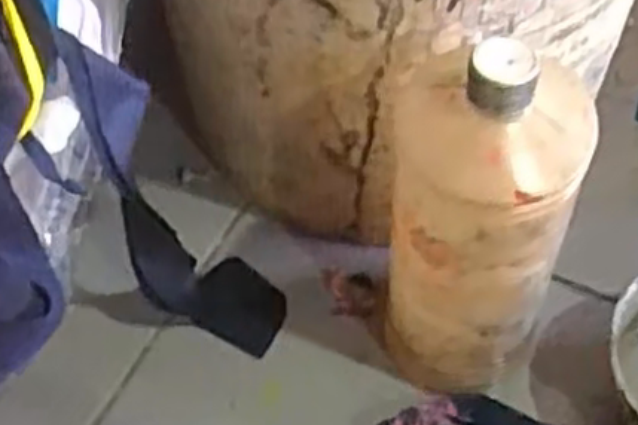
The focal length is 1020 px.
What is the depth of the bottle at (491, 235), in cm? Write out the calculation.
Endpoints: (500, 36), (484, 391)
True size ≈ 17.3 cm
Size in pixels = √((500 - 484)² + (391 - 36)²) = 355 px
Distance = focal length · true size / size in pixels = 1020 · 17.3 / 355 = 49.7 cm
